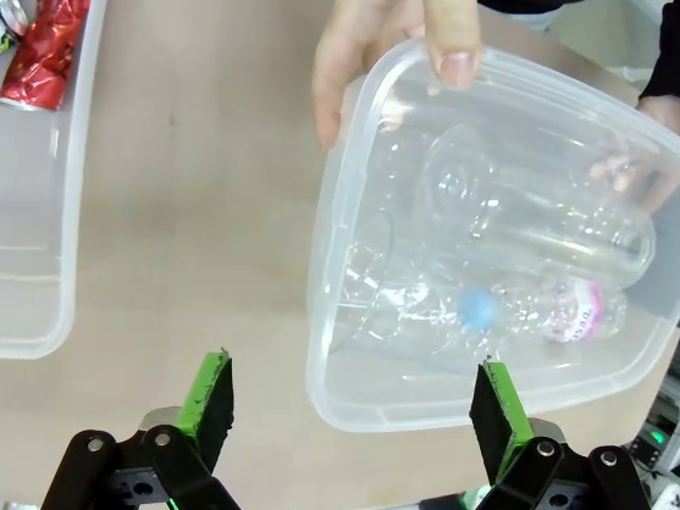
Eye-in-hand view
Please report the distance between the lens and the cans at (14,22).
A. 45.8 centimetres B. 32.5 centimetres C. 23.0 centimetres
C
Quick check: how far is the cans at (14,22) from point (143,270)?
A. 84.0 centimetres B. 44.2 centimetres C. 159.6 centimetres D. 23.3 centimetres
D
Give me the depth of point (158,349).
A. 37.0 centimetres B. 25.4 centimetres
A
